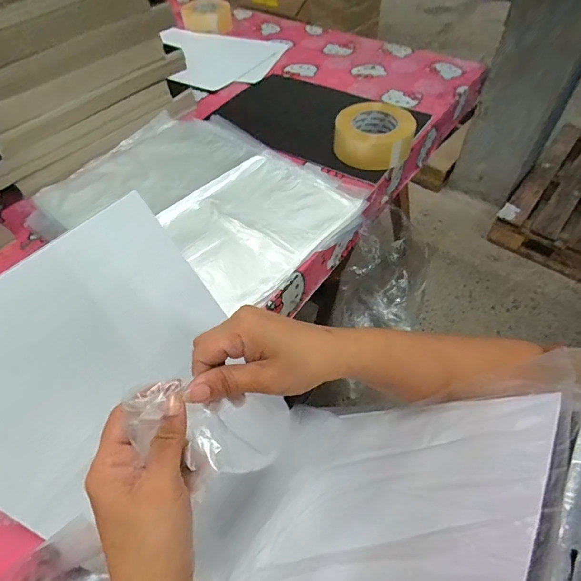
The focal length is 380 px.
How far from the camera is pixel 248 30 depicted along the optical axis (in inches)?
41.81

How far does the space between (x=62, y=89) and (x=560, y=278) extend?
1768 mm

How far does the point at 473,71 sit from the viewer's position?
0.851 metres

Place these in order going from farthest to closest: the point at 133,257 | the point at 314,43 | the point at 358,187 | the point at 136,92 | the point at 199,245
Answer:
1. the point at 314,43
2. the point at 136,92
3. the point at 358,187
4. the point at 199,245
5. the point at 133,257

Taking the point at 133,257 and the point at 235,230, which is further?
the point at 235,230

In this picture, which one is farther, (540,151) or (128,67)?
(540,151)

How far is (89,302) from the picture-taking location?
34.7 cm

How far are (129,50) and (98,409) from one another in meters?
0.604

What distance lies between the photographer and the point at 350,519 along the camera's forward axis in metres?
0.299

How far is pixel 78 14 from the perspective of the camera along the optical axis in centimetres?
57.0

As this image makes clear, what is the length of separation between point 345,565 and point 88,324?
0.285 metres

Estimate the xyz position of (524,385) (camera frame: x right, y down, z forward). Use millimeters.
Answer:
(156, 64, 255)

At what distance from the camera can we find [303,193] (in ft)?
1.987

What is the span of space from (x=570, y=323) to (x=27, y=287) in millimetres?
1700

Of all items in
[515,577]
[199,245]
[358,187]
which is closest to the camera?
[515,577]

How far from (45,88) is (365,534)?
70.9cm

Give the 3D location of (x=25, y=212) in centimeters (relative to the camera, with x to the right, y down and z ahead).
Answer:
(-41.1, -12.1, 59.3)

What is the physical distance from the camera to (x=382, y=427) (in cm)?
35.0

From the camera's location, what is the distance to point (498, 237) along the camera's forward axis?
1.655 metres

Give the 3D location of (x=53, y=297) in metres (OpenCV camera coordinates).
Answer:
(-0.206, 0.006, 0.332)

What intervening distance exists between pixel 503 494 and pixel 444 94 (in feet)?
2.655

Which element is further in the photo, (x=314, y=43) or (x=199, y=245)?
(x=314, y=43)

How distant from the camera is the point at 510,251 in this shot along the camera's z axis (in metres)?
1.659
